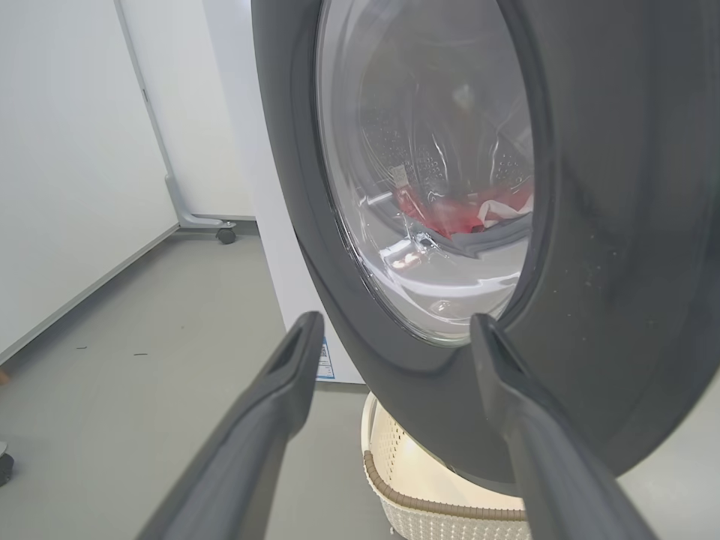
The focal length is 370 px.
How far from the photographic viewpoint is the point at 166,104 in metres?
1.126

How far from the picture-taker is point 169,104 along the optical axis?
3.686 ft

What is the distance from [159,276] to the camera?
3.757 feet

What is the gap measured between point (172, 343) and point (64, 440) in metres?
0.258

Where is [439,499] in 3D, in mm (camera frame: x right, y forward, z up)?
(109, 473, -315)

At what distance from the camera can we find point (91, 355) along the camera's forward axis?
84.9cm

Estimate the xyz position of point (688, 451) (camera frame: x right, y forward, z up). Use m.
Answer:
(0.507, 0.481, -0.282)

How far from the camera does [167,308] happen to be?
3.235ft

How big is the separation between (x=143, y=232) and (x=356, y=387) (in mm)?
851

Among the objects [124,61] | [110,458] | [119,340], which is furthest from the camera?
[124,61]

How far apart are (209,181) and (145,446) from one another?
2.769ft

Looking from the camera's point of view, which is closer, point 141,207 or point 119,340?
point 119,340

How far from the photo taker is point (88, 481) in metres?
0.572

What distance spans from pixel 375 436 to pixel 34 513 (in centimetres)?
51.7

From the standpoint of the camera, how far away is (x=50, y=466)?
0.603 meters

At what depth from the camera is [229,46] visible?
0.421 m

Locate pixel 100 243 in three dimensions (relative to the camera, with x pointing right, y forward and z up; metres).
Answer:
(-0.663, 1.011, 0.067)

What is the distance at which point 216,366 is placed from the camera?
0.776m

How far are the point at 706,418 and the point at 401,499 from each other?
57.1cm

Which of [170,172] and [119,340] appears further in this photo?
[170,172]

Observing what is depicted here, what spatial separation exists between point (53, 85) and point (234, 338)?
0.683 m

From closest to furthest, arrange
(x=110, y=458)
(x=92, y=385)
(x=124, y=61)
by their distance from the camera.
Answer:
(x=110, y=458) < (x=92, y=385) < (x=124, y=61)
